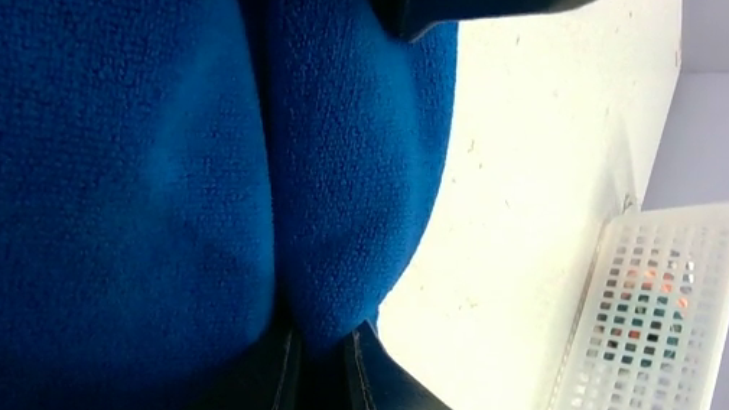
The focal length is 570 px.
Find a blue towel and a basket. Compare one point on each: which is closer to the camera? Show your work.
Blue towel: pixel (146, 126), depth ≈ 9.7 cm
Basket: pixel (640, 371), depth ≈ 43.1 cm
Compare the depths: 9.7 < 43.1
Closer: blue towel
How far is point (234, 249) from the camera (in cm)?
11.6
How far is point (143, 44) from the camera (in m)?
0.093
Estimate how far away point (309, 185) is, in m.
0.120
